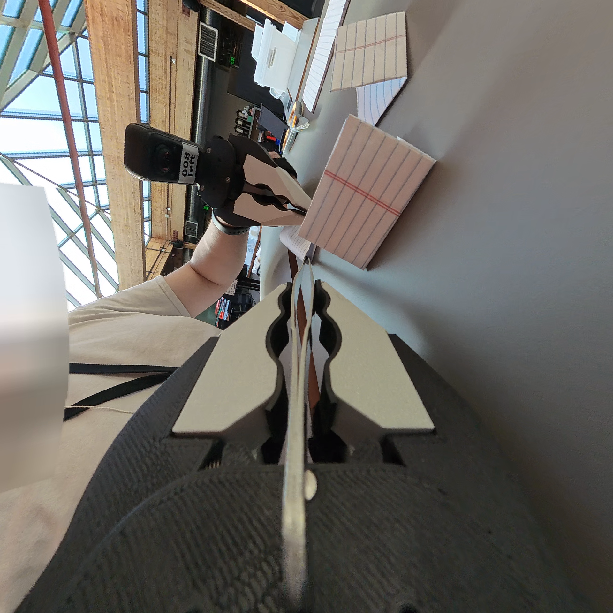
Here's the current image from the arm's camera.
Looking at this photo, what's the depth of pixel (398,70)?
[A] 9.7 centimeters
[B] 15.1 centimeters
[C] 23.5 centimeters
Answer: B
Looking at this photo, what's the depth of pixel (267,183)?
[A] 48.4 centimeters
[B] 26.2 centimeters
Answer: B
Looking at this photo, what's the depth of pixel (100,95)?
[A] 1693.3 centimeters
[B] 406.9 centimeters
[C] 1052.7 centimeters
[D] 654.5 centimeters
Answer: B
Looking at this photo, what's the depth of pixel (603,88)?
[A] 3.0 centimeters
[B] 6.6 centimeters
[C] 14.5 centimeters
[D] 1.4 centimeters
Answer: B
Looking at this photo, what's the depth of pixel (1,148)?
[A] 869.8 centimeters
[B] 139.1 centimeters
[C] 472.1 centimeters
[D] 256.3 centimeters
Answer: C
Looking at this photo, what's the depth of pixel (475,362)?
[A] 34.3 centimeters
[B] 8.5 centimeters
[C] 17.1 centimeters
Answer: B
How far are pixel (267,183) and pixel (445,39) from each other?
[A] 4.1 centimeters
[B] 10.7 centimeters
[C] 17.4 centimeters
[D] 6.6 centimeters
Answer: C
